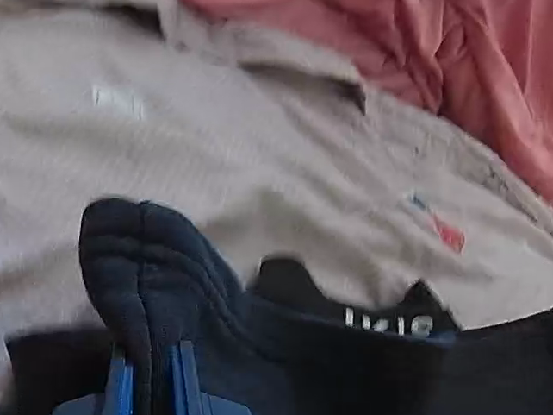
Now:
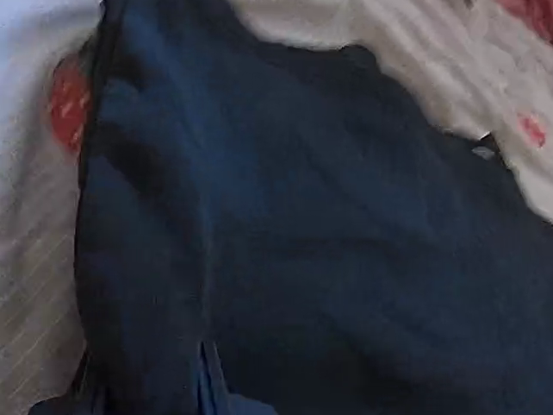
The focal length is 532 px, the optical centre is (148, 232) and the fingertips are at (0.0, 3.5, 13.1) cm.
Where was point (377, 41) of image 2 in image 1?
[300, 239]
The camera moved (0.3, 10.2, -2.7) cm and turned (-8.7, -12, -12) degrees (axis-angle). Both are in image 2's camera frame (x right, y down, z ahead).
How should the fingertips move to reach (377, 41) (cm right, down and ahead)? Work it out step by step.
In image 1: (300, 239)
Lens distortion: too large to triangulate
Depth ≈ 29.6 cm
Right of the camera ≈ 14.4 cm
Down from the camera ≈ -11.9 cm
From the fingertips = (right, down, depth) − fingertips = (14.4, -11.9, 29.6) − (0.0, 3.5, 13.1) = (14.4, -15.4, 16.5) cm
Between the fingers? no
